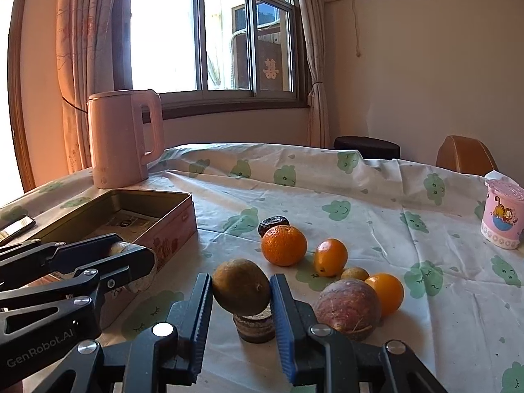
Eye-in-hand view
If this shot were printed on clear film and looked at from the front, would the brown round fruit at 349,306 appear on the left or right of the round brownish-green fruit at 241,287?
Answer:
Right
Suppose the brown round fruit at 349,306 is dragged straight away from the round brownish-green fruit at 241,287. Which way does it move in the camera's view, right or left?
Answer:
Right
